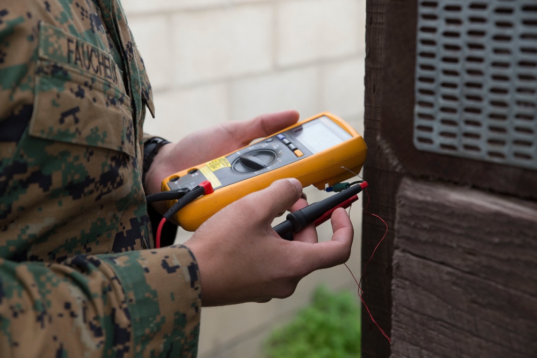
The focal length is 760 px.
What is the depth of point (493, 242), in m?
0.471
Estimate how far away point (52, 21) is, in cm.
55.3
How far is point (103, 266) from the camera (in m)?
0.543
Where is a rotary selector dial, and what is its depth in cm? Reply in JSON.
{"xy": [254, 161], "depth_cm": 70.9}
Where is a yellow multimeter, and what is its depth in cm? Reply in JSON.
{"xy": [273, 162], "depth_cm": 70.5}
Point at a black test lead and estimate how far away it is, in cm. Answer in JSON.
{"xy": [314, 211], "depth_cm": 65.1}
